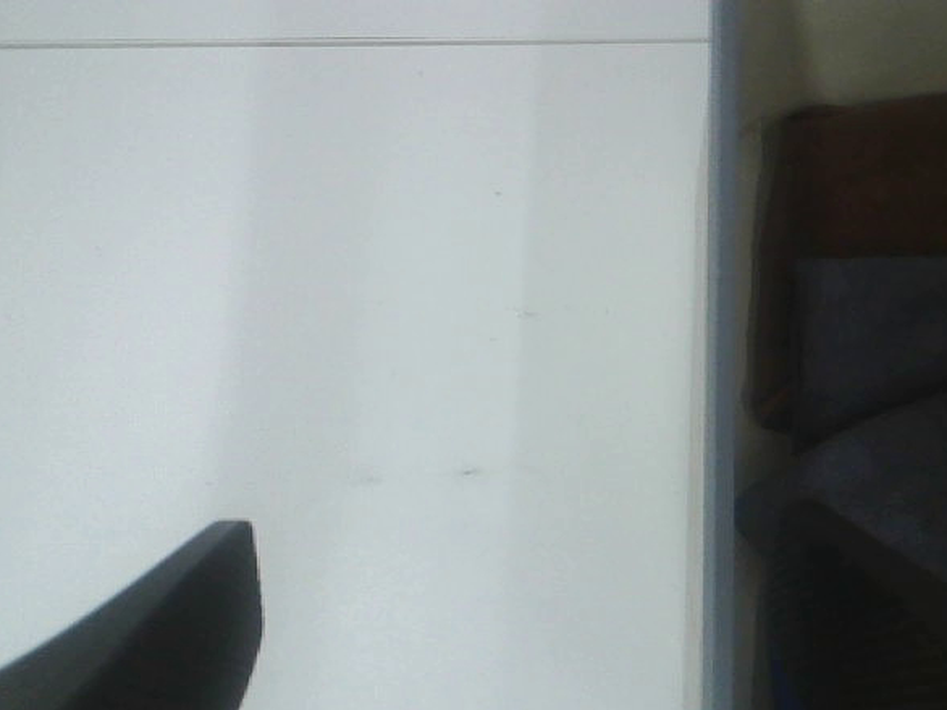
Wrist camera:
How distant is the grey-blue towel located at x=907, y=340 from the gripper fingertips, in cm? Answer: about 30.6 cm
